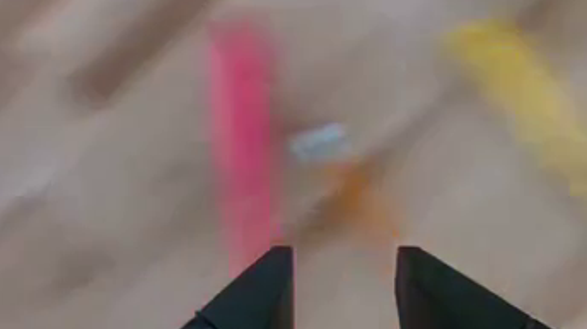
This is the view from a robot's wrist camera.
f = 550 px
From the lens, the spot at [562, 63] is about 23.6 centimeters away.
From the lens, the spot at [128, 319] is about 23.4 centimeters away.
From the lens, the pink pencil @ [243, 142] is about 22.9 centimeters away.
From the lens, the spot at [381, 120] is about 23.4 centimeters away.
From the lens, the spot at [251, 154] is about 22.9 centimeters away.
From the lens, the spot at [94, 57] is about 22.8 centimeters away.
